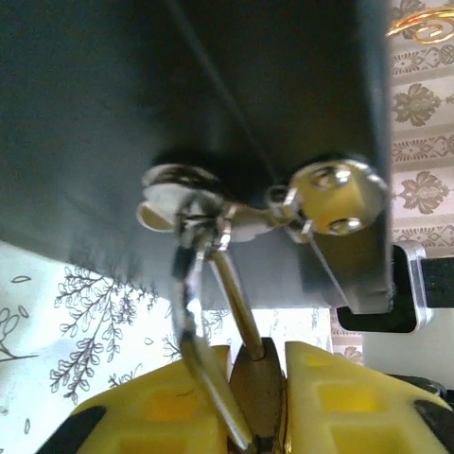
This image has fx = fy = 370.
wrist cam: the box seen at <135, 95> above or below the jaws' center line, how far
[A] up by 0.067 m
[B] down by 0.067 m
[A]
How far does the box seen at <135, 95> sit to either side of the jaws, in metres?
left by 0.016 m
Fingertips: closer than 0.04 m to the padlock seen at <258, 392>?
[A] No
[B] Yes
[B]
